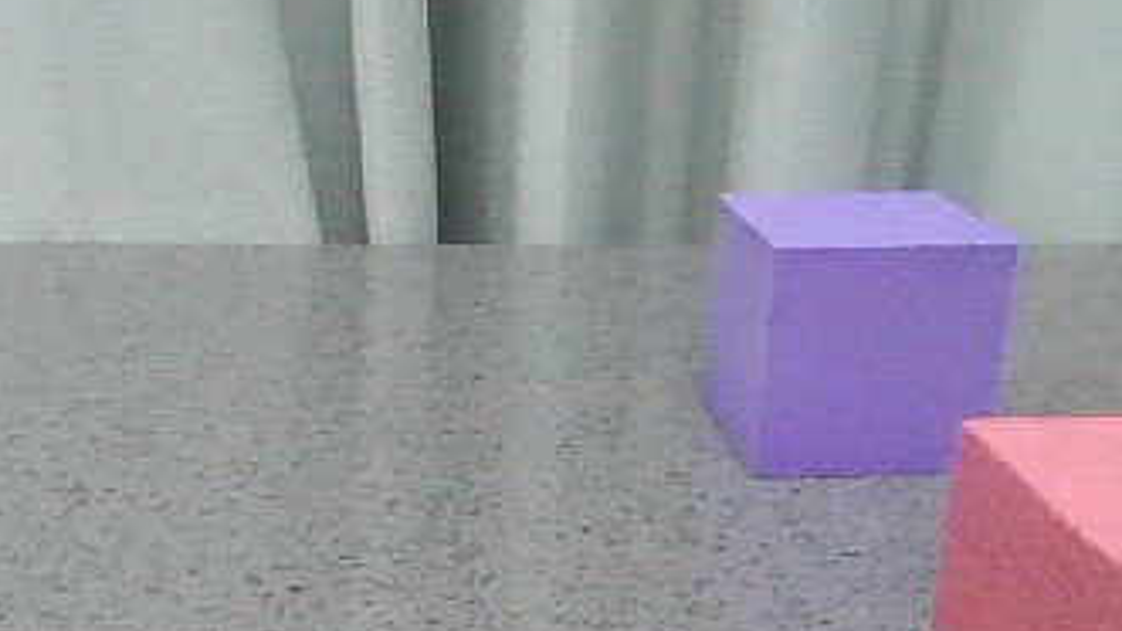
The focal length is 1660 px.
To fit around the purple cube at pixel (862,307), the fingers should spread 7.7 centimetres.
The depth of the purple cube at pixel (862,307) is 40.4 centimetres.
